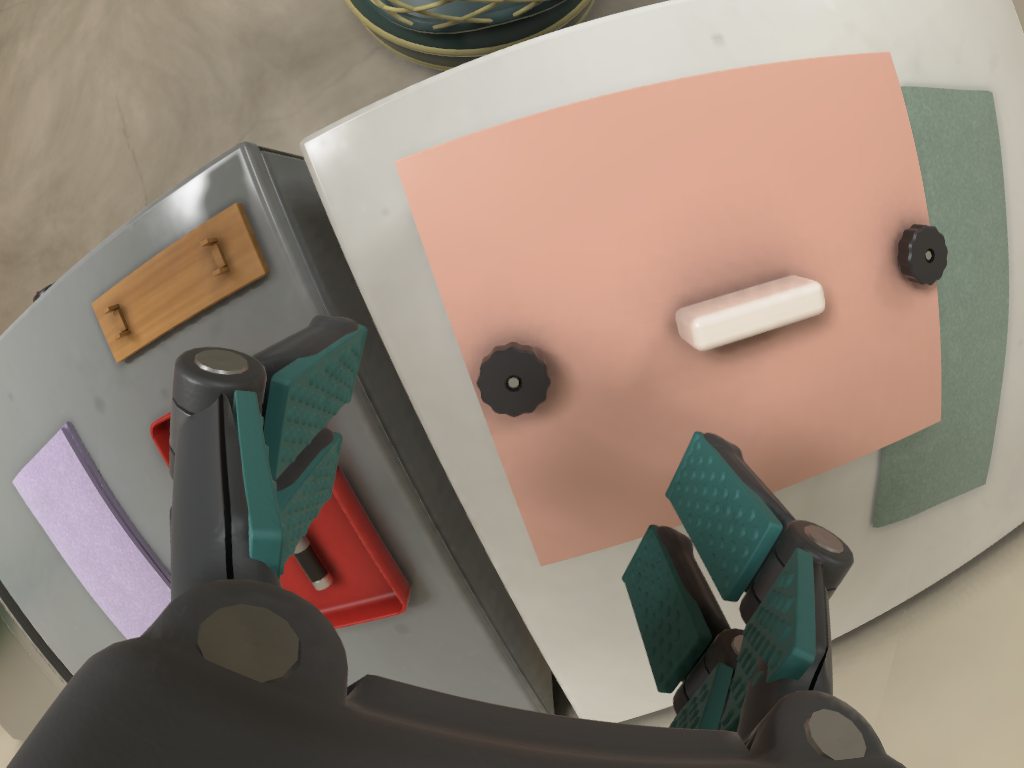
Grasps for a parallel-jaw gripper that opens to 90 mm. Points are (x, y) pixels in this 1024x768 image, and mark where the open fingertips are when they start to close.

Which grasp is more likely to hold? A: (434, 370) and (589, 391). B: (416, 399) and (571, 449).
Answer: A

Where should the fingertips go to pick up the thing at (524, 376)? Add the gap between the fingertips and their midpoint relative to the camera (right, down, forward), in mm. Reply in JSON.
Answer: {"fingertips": [[452, 374], [574, 374]], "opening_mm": 50, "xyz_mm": [1, -4, 215]}

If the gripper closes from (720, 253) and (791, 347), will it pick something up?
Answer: Yes

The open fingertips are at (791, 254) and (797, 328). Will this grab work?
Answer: Yes

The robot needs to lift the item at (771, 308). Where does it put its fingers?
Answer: [[733, 264], [749, 347]]

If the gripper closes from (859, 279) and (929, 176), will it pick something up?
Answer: No

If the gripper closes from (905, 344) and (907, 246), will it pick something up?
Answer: No

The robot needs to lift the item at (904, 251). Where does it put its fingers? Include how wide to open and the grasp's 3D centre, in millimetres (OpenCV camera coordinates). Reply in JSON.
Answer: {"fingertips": [[909, 303], [917, 201]], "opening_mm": 50, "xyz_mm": [192, -63, 195]}

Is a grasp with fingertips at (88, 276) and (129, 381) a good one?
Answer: No

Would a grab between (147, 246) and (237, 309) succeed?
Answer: Yes

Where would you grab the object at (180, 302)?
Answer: [[154, 241], [194, 335]]

